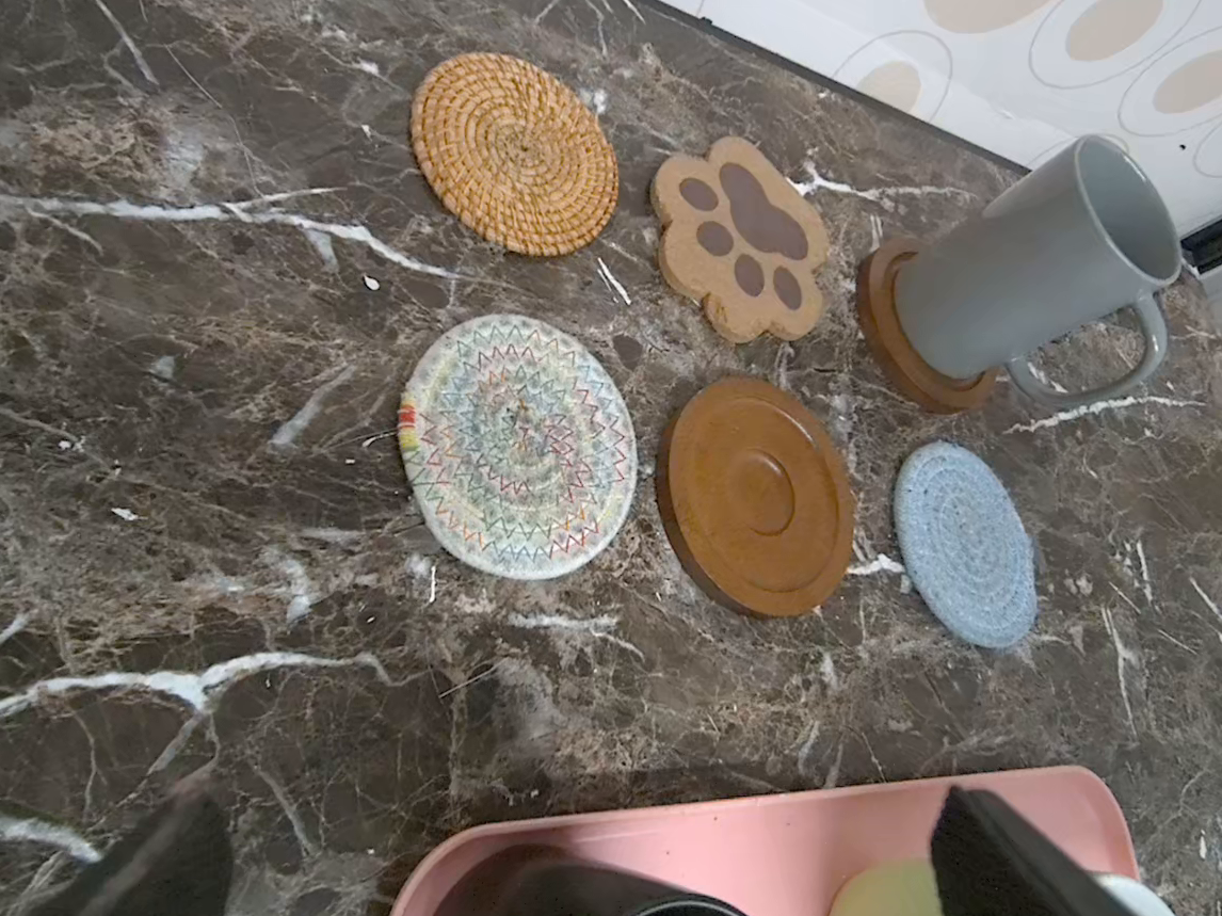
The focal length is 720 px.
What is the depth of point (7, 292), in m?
0.239
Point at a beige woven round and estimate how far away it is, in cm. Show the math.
Position in the image: (511, 144)
Edges: (421, 84), (606, 222)
Apparent size = sqrt((606 - 421)^2 + (222 - 84)^2) = 231 px
True size ≈ 10.5 cm
Depth = focal length * true size / apparent size = 720 * 10.5 / 231 = 32.7 cm
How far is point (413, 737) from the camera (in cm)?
25.0
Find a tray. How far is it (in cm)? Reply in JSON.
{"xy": [823, 833], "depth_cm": 30.5}
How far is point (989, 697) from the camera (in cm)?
37.8
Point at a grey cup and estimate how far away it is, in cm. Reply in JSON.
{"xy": [1073, 251], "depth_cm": 34.5}
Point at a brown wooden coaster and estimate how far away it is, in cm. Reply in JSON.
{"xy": [753, 477], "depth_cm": 34.6}
